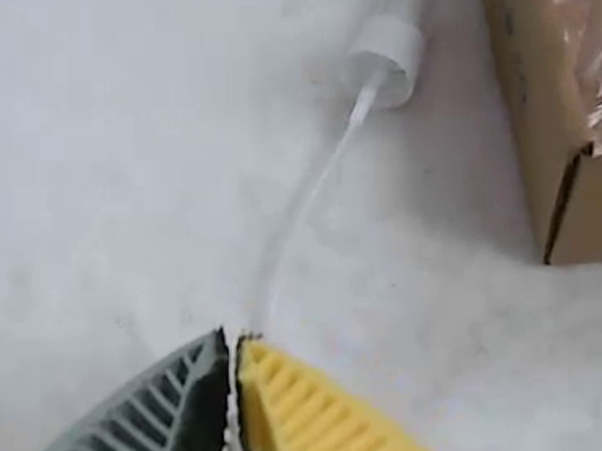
What's the distance from my viewpoint to point (573, 265) in centimetres? Just the number. -> 19.0
Tell me the distance between the camera and point (403, 266). Measure in centimetres. Just the number. -> 19.8
Point (8, 420) is how far from the camera in centimetres? Just the number. -> 19.5
How much more distant from the viewpoint is point (369, 154) than point (281, 429) in centimetres? Just the number. -> 10.6
From point (573, 265), how far is point (8, 420) in centimetres? Just the number. -> 15.4
